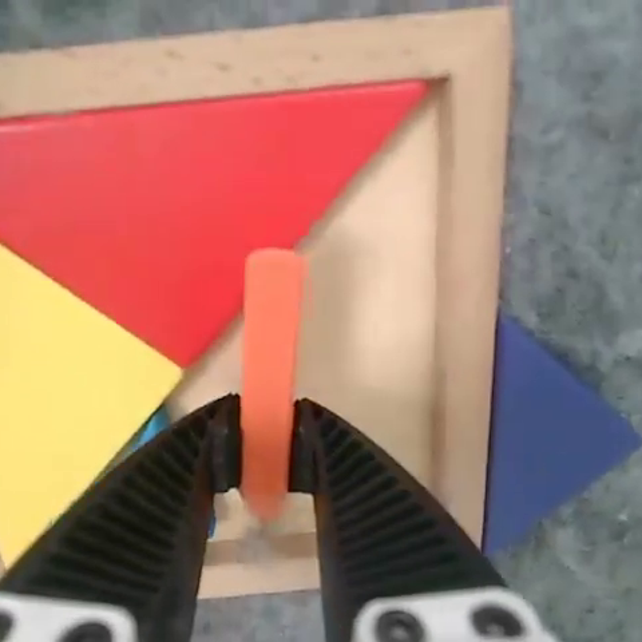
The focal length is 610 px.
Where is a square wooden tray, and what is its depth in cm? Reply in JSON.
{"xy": [467, 202], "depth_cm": 11.8}
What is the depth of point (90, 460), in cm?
13.8
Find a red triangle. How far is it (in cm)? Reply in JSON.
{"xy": [154, 187], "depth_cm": 11.4}
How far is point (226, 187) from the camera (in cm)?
11.5
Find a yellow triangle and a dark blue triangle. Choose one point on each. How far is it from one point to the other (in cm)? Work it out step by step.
Yellow triangle: pixel (20, 375), depth ≈ 12.9 cm
Dark blue triangle: pixel (550, 434), depth ≈ 14.0 cm
Gap in the image plane ≈ 11.8 cm
Depth gap = 14.0 - 12.9 = 1.1 cm
Distance = √(gap in the image plane² + depth gap²) = √(11.8² + 1.1²) = 11.9 cm
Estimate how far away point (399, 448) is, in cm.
14.6
